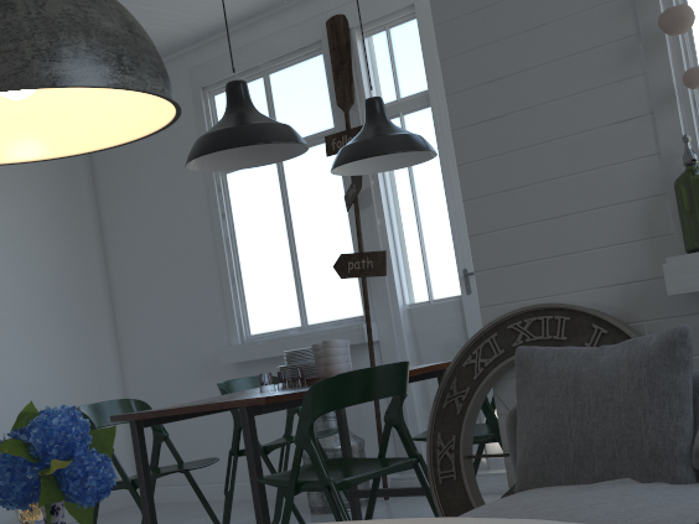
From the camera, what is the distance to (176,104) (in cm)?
205

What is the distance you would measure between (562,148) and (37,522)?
2.66 meters

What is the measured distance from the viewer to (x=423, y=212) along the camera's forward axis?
7.62 metres

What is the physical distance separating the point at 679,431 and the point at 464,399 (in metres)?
1.24

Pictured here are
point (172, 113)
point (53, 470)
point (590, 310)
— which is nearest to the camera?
point (53, 470)

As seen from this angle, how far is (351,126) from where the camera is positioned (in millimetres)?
7879

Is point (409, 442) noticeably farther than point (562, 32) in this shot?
Yes

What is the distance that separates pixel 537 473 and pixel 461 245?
3825mm

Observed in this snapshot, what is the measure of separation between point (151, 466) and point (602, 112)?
3421 mm

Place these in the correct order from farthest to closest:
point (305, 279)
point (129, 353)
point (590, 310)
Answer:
point (129, 353), point (305, 279), point (590, 310)

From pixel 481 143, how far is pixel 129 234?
5545mm

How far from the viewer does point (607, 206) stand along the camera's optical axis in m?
4.17

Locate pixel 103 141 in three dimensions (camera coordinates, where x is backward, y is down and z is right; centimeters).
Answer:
(-234, -26, -53)

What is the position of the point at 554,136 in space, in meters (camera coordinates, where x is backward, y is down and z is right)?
(-4.29, -0.48, 0.79)

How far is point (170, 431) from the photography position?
30.3ft

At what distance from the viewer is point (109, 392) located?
9.49 metres

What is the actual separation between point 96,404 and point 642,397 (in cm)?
351

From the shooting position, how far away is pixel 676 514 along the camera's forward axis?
9.29ft

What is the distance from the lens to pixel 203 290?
892cm

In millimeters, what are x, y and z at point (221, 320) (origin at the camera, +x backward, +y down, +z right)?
(-8810, 470, -1035)

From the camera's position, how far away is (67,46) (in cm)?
183

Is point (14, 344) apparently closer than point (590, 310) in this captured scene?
No

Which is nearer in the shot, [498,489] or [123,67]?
[123,67]
